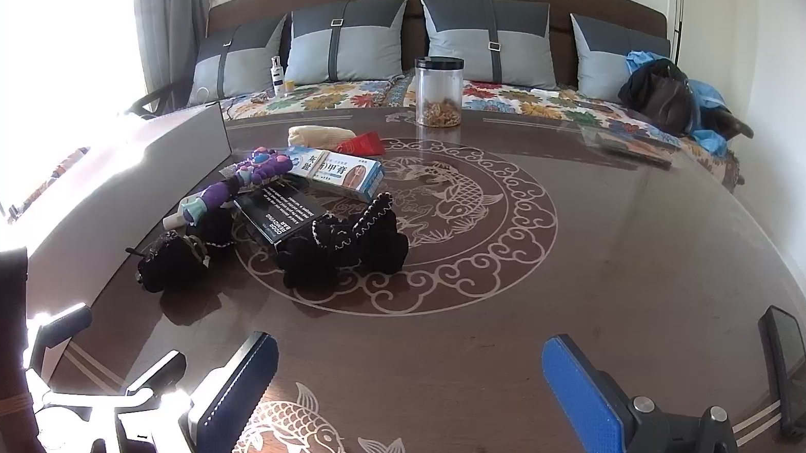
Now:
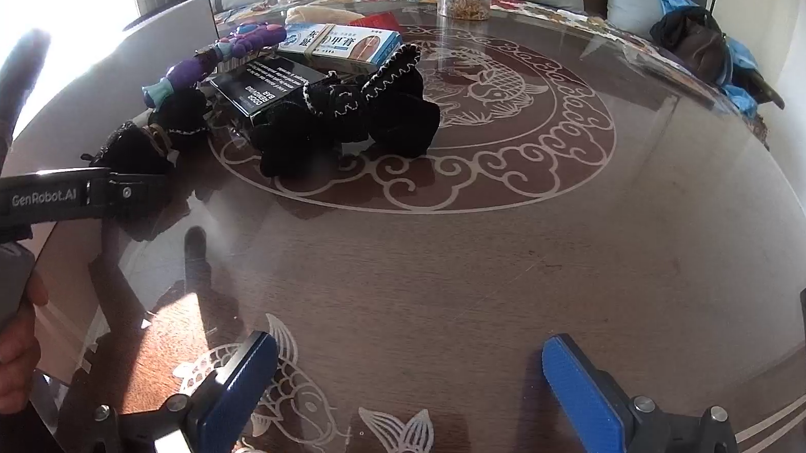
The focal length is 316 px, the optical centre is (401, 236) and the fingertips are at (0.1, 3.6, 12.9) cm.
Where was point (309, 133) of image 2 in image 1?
[317, 260]
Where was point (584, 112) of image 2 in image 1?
[531, 214]
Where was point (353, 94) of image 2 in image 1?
[347, 232]
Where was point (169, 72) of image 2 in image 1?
[202, 194]
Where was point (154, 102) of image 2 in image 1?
[192, 218]
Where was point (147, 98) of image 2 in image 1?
[187, 214]
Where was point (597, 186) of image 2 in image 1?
[531, 281]
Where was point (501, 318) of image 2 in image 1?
[447, 382]
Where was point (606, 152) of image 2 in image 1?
[544, 249]
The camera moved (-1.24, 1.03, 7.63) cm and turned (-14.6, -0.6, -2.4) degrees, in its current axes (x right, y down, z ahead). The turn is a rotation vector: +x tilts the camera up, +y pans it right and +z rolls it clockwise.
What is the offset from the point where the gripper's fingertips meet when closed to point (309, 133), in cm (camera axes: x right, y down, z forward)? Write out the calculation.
Match in image 1: (317, 260)
Lens distortion: too large to triangulate
Depth by eye ≈ 15.7 cm
Right of the camera ≈ -4.9 cm
Down from the camera ≈ -5.5 cm
From the fingertips = (right, down, depth) − fingertips = (-4.9, -5.5, 15.7) − (0.1, 3.6, 12.9) = (-5.0, -9.1, 2.8) cm
Would closing now pinch that exact spot? no
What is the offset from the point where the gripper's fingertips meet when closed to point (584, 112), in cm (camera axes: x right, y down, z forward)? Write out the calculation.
Match in image 1: (531, 214)
Lens distortion: too large to triangulate
Depth by eye ≈ 22.2 cm
Right of the camera ≈ 15.6 cm
Down from the camera ≈ -10.6 cm
From the fingertips = (right, down, depth) − fingertips = (15.6, -10.6, 22.2) − (0.1, 3.6, 12.9) = (15.5, -14.2, 9.3) cm
Would closing now pinch that exact spot? no
